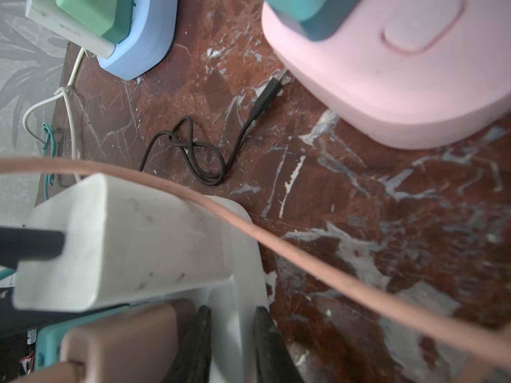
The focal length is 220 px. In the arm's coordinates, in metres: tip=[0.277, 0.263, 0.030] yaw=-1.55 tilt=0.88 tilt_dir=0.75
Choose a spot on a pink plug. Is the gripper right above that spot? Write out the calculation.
Pink plug: pixel (117, 342)
Going straight down, the gripper lands at: (228, 315)
Error right in the image ≈ -0.017 m
Error up in the image ≈ -0.001 m
Image right, in the arm's axes = (cos(yaw), sin(yaw)) = (cos(-1.55), sin(-1.55)) = (0.021, -1.000)
Image up, in the arm's axes = (-sin(yaw), cos(yaw)) = (1.000, 0.021)
Move = error right × image right + error up × image up = -0.017 × (0.021, -1.000) + (-0.001) × (1.000, 0.021) = (-0.001, 0.017) m
Goal = tip + move = (0.277, 0.263) + (-0.001, 0.017) = (0.276, 0.280) m
Length of the move = √((-0.001)² + 0.017²) = 0.017 m
Lined up (within 0.02 m)? 0.017 < 0.02, so yes
